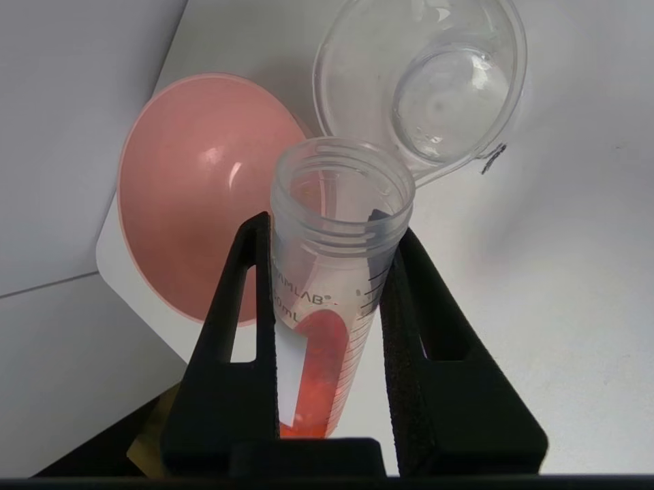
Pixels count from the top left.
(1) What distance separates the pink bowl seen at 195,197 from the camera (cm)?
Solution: 32.1 centimeters, roughly.
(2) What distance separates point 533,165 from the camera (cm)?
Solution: 25.7 centimeters, roughly.
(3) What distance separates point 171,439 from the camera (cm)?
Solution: 6.4 centimeters, roughly.
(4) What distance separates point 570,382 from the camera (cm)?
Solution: 26.8 centimeters, roughly.
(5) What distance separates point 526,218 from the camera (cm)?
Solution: 26.3 centimeters, roughly.
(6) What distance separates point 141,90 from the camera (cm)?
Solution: 34.1 centimeters, roughly.
